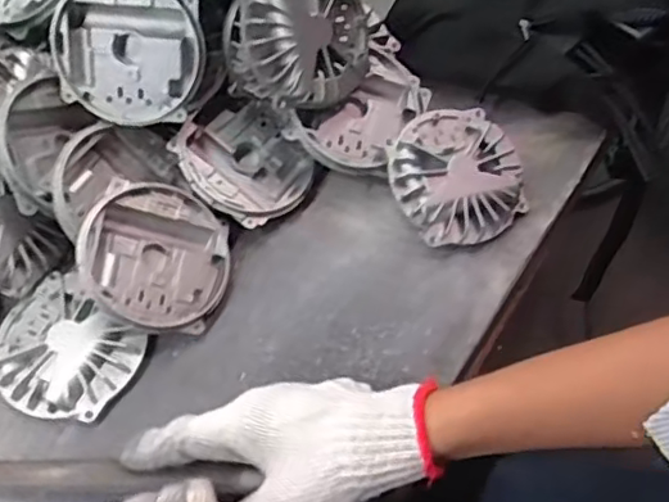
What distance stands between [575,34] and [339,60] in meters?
0.22

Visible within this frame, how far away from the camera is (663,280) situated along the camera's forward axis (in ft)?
4.72

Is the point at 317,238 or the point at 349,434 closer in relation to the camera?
the point at 349,434

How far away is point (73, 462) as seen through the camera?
0.49m

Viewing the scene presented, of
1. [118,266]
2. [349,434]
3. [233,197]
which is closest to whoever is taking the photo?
[349,434]

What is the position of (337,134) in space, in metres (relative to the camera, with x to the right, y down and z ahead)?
(0.002, -0.093, 0.569)

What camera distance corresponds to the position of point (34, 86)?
534 mm

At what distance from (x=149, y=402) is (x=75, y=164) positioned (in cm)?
18.4

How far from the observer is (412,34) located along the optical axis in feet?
2.16

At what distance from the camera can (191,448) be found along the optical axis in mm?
443

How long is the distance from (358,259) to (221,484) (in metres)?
0.20

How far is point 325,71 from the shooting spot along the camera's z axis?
21.52 inches

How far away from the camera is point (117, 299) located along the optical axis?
509 millimetres

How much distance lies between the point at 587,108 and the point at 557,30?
0.07 m

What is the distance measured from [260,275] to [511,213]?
206mm

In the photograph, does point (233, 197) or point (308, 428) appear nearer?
point (308, 428)

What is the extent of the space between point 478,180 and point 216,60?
22.6 centimetres

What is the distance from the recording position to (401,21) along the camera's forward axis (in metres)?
0.67

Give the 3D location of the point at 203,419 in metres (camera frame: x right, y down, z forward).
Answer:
(-0.080, 0.103, 0.445)

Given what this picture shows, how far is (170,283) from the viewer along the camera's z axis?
531mm

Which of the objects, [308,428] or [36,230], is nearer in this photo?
[308,428]

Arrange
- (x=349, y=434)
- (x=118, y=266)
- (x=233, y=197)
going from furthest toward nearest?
(x=233, y=197) → (x=118, y=266) → (x=349, y=434)

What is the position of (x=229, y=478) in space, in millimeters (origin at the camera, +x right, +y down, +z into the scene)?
(-65, 141, 453)
